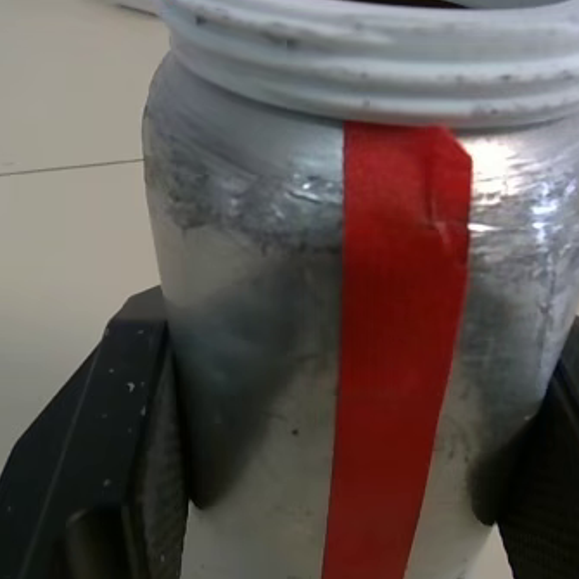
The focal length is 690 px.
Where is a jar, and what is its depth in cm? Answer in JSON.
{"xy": [289, 59], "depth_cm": 5.3}
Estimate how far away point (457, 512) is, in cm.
7.1
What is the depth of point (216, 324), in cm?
6.1
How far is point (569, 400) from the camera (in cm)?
6.6
